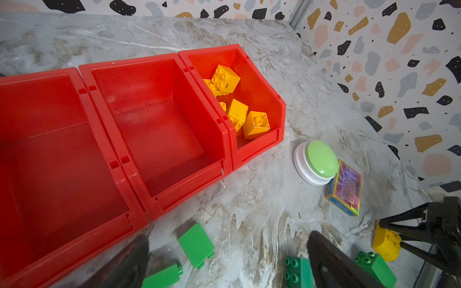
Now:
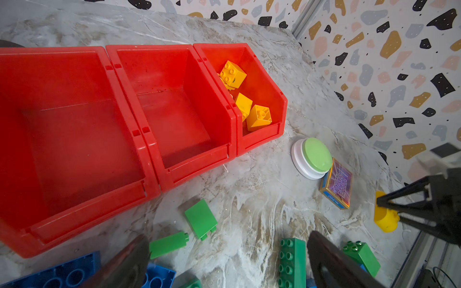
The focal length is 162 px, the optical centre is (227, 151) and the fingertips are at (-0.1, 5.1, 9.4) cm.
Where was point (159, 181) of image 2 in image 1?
[146, 211]
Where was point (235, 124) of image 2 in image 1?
[227, 138]
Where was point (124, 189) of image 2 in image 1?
[107, 225]
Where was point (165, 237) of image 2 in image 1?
[157, 272]
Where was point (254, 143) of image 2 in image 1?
[251, 154]
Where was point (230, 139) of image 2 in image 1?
[224, 154]
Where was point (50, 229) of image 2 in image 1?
[35, 276]
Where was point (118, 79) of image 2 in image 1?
[93, 102]
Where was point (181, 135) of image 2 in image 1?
[172, 152]
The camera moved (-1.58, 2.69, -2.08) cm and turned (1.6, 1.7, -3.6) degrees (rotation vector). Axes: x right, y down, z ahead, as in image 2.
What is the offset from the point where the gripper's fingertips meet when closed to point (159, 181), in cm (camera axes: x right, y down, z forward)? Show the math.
In image 1: (146, 211)
Lens distortion: small
With the camera's turn undone = (146, 211) rotated by (-1.6, -1.7, 3.6) degrees = (135, 212)
Parallax in y = 212 - 181 = 31 px
Pixels from centre = 212 - 151 = 61 px
Depth = (focal length · move down - pixels from centre · move ahead) / parallax = (162 · 2.69 - 61 · (-2.08)) / 31 = (435.78 - (-126.88)) / 31 = 562.66 / 31 = 18.2 cm
Right of the camera ≈ -7.6 cm
Down from the camera ≈ 3.1 cm
From the fingertips = (right, down, depth) - fingertips = (-7.6, 3.1, 18.2) - (-0.1, 5.1, 9.4) = (-7.5, -2.0, 8.8) cm
Between the fingers? no
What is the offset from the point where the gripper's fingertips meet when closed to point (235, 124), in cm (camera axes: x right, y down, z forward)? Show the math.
In image 1: (227, 138)
Lens distortion: small
With the camera's turn undone = (227, 138) rotated by (-1.6, -1.7, 3.6) degrees = (223, 142)
Parallax in y = 142 - 124 = 18 px
Pixels from centre = 142 - 151 = -9 px
Depth = (focal length · move down - pixels from centre · move ahead) / parallax = (162 · 2.69 - (-9) · (-2.08)) / 18 = (435.78 - 18.72) / 18 = 417.06 / 18 = 23.2 cm
Right of the camera ≈ 1.1 cm
Down from the camera ≈ -3.6 cm
From the fingertips = (right, down, depth) - fingertips = (1.1, -3.6, 23.2) - (-0.1, 5.1, 9.4) = (1.2, -8.7, 13.8) cm
Between the fingers? no
